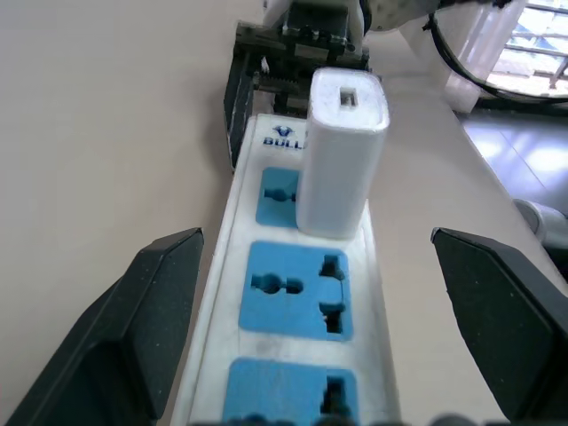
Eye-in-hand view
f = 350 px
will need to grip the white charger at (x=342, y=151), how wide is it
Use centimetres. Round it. 2 centimetres or so.
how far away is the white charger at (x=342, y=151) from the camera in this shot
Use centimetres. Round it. Its depth is about 10 centimetres.
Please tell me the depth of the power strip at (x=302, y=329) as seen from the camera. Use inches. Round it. About 4 inches.
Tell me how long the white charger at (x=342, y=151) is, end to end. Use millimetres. close to 57 millimetres
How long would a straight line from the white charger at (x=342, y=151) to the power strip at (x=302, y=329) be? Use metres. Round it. Somewhere around 0.05 metres.
